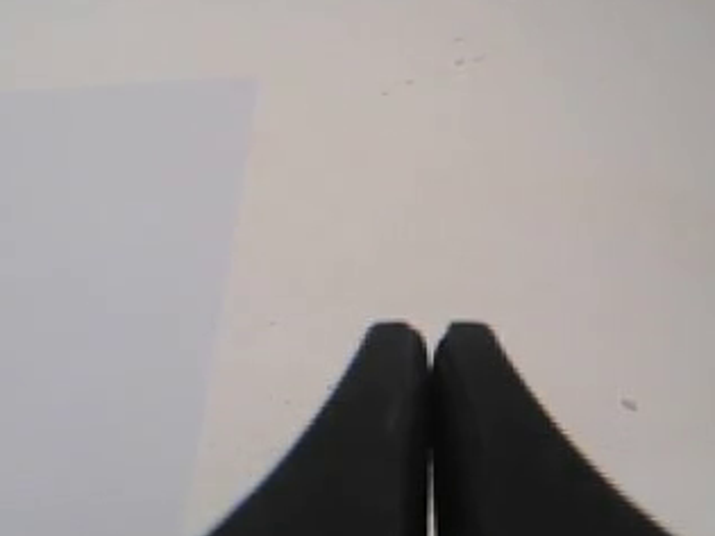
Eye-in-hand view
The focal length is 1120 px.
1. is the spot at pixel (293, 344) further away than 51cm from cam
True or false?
False.
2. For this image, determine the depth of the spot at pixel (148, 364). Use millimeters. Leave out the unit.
380
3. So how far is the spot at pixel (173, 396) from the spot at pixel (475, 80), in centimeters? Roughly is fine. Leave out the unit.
21
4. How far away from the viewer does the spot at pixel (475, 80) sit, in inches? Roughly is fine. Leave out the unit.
20
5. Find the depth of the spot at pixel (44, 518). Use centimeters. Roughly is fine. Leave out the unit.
34
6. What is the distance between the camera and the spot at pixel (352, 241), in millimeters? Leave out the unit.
420
